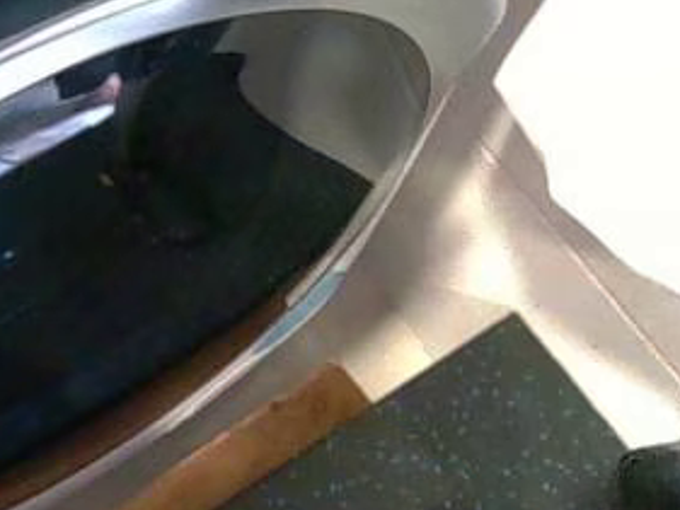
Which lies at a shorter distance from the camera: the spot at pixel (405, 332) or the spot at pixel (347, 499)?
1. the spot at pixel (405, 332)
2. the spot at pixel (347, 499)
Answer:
2
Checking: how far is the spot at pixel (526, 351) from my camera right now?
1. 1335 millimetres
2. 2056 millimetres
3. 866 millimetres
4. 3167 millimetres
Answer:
3
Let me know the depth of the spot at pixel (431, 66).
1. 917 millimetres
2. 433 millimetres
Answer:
2
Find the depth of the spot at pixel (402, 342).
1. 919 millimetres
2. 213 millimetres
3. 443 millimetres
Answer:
1
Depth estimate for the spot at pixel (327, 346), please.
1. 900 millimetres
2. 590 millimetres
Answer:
1
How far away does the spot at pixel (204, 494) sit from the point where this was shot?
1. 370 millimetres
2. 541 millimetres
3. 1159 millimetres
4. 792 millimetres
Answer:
4
